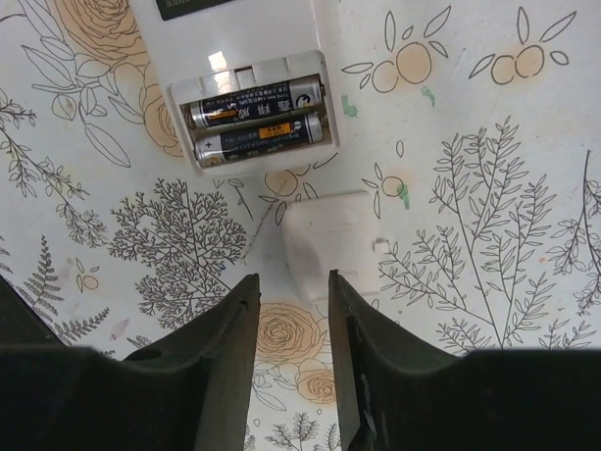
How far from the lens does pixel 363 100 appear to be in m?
0.132

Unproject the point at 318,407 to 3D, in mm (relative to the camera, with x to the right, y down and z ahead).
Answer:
(10, 99, 206)

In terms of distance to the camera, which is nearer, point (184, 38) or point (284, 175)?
point (184, 38)

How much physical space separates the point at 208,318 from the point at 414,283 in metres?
0.100

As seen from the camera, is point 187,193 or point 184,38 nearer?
point 184,38

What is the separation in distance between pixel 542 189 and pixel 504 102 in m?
0.038

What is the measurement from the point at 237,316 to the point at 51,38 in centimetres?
11.1

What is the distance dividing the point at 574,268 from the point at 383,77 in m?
0.113

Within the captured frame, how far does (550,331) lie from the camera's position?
0.572 feet

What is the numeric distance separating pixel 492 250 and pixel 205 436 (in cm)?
13.4

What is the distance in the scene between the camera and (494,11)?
11.8 centimetres

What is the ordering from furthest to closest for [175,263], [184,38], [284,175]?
[175,263] → [284,175] → [184,38]

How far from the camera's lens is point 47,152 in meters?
0.145

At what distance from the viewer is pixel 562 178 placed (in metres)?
0.141

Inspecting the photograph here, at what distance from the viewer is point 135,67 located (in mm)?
130

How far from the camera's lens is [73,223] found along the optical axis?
0.522 feet

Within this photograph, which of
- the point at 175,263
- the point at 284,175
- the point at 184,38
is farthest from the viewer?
the point at 175,263

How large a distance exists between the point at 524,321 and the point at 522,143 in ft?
0.275

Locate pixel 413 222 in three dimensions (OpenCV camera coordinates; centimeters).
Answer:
(4.4, -0.1, 15.2)

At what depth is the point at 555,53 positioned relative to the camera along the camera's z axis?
0.400 feet

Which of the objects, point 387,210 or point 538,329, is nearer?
point 387,210

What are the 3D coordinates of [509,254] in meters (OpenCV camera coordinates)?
(0.085, 0.012, 0.157)

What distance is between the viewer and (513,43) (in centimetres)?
12.1
